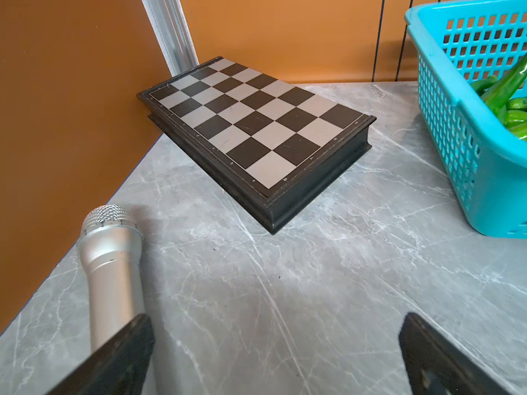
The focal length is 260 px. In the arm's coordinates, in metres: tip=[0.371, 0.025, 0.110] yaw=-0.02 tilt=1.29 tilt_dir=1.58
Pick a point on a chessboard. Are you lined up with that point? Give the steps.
Chessboard: pixel (257, 124)
Spot straight below the gripper: (294, 386)
Offset right in the picture ≈ -0.029 m
Offset up in the picture ≈ 0.221 m
Picture right, in the arm's axes = (cos(yaw), sin(yaw)) = (cos(-0.02), sin(-0.02)) = (1.000, -0.020)
Picture up, in the arm's axes = (-sin(yaw), cos(yaw)) = (0.020, 1.000)
Move = offset right * picture right + offset up * picture up = -0.029 * (1.000, -0.020) + 0.221 * (0.020, 1.000) = (-0.025, 0.222) m
Goal = tip + move = (0.371, 0.025) + (-0.025, 0.222) = (0.346, 0.247) m
Length of the move = sqrt((-0.025)^2 + 0.222^2) = 0.223 m
Lined up (within 0.02 m)? 0.223 >= 0.02, so no
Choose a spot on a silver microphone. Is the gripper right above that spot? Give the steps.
Silver microphone: pixel (110, 271)
Spot straight below the gripper: (294, 386)
Offset right in the picture ≈ -0.129 m
Offset up in the picture ≈ 0.060 m
Picture right, in the arm's axes = (cos(yaw), sin(yaw)) = (cos(-0.02), sin(-0.02)) = (1.000, -0.020)
Picture up, in the arm's axes = (-sin(yaw), cos(yaw)) = (0.020, 1.000)
Move = offset right * picture right + offset up * picture up = -0.129 * (1.000, -0.020) + 0.060 * (0.020, 1.000) = (-0.128, 0.063) m
Goal = tip + move = (0.371, 0.025) + (-0.128, 0.063) = (0.243, 0.088) m
Length of the move = sqrt((-0.128)^2 + 0.063^2) = 0.143 m
Lined up (within 0.02 m)? 0.143 >= 0.02, so no
